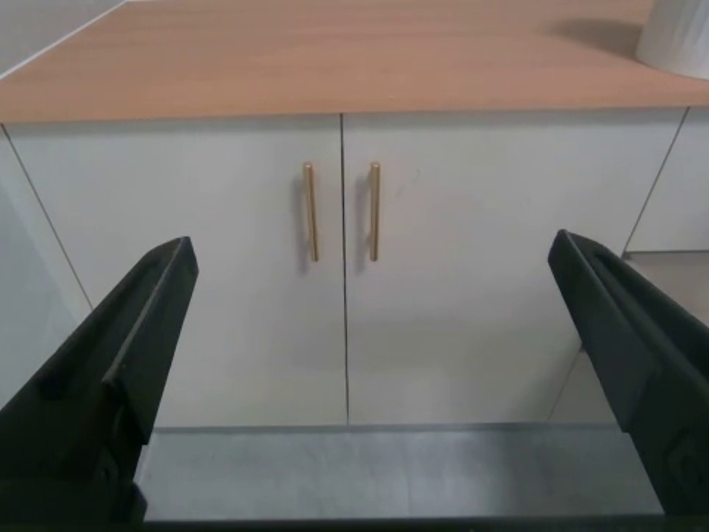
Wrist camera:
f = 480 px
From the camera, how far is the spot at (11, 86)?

59.6 centimetres

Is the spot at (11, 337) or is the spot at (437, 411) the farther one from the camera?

the spot at (437, 411)

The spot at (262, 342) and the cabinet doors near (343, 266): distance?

21.3 centimetres

